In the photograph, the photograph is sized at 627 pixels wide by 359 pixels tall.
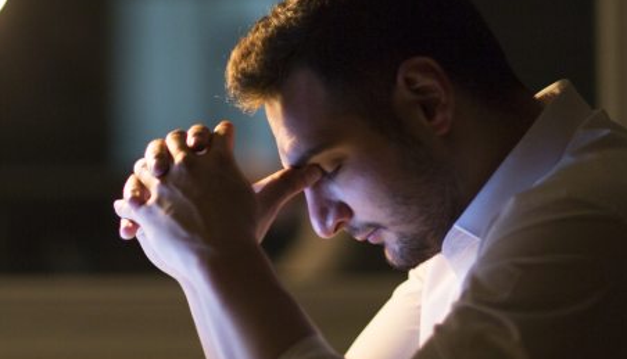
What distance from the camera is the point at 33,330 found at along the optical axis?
105 inches

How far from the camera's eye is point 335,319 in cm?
267

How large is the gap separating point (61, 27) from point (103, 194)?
1882mm

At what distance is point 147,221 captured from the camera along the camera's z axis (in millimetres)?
1299

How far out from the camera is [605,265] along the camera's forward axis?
1200 mm

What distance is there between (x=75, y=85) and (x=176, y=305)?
689 cm

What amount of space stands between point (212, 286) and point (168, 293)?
1486mm

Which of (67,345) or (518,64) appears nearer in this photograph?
(67,345)

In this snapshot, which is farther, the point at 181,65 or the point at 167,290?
the point at 181,65

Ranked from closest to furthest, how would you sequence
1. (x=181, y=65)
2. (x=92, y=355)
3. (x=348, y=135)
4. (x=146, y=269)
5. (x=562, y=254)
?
(x=562, y=254)
(x=348, y=135)
(x=92, y=355)
(x=146, y=269)
(x=181, y=65)

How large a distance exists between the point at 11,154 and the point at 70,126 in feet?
1.94

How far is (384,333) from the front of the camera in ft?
5.76

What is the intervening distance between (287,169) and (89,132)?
8268mm

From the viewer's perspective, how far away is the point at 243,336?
1.18 metres

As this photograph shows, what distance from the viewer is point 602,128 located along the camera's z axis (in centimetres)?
143

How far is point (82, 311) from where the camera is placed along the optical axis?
2.67 meters

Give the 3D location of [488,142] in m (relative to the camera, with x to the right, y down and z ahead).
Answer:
(0.17, -0.04, 1.47)

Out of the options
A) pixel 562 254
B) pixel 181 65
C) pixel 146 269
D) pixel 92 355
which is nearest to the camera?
pixel 562 254

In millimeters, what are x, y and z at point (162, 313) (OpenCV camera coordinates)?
(-279, 250, 2682)

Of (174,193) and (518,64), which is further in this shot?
(518,64)

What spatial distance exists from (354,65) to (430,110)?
0.09m

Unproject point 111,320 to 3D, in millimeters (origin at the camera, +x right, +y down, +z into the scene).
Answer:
(-374, 263, 2675)

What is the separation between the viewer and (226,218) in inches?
50.4
